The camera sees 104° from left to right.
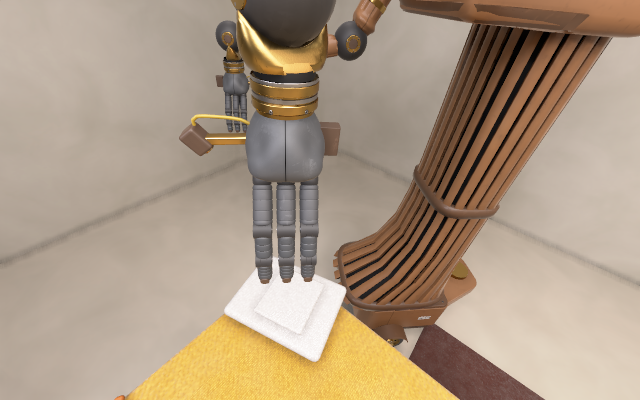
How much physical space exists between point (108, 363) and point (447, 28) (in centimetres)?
236.1

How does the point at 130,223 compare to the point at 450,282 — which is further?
the point at 130,223

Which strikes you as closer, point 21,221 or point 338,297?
point 338,297

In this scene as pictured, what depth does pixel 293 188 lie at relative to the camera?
243 millimetres

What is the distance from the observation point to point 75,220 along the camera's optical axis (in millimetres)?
1442

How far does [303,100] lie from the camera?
0.205 m

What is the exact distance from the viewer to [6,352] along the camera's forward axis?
0.987 metres

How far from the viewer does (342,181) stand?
2.072 m

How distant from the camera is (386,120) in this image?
200.0cm

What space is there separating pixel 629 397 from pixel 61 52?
111.61 inches

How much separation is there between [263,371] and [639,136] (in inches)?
75.52

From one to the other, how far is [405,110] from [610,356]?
5.610 ft

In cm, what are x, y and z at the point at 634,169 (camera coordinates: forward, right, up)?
(126.8, 159.8, 15.5)

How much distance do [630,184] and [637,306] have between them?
671 millimetres

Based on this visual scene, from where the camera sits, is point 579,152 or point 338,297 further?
point 579,152

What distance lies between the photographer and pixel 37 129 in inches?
45.84

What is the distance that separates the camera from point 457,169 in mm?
693

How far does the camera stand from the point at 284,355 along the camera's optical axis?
0.391m

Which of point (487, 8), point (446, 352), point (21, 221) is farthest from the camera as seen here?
point (21, 221)

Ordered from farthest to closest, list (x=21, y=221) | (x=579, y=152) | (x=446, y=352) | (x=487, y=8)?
(x=579, y=152), (x=21, y=221), (x=446, y=352), (x=487, y=8)

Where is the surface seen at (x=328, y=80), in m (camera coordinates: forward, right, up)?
(2.173, 0.074, 1.040)

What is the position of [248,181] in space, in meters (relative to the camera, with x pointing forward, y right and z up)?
(1.977, -0.566, 0.146)

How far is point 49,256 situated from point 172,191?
0.709 metres
